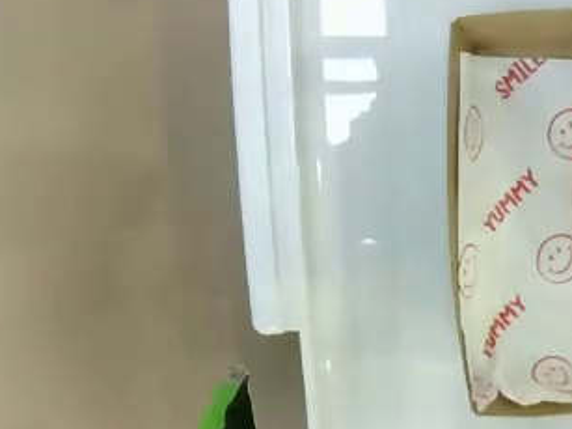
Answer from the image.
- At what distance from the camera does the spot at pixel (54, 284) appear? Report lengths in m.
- around 0.266 meters
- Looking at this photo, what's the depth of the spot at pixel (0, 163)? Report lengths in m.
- around 0.257 meters
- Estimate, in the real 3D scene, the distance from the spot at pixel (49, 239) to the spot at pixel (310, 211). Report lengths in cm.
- around 11.0 centimeters
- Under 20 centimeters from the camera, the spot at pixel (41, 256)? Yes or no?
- no
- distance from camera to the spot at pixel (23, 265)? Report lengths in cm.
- around 26.7 centimeters
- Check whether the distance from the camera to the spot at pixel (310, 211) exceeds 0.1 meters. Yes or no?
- yes
